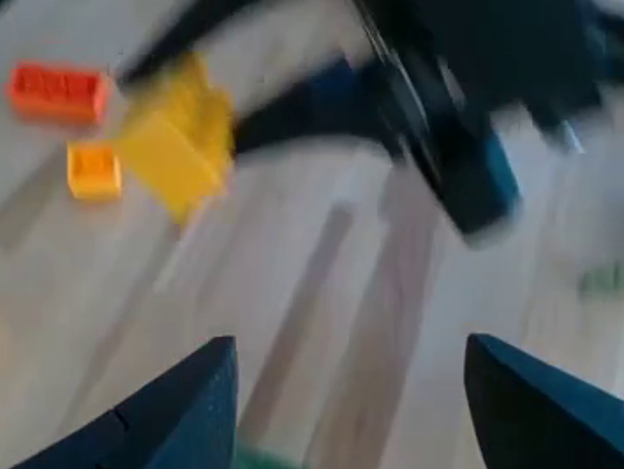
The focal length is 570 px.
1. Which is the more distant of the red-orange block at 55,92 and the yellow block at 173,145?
the red-orange block
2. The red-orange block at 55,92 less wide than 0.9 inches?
no
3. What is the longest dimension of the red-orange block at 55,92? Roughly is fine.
~3 inches
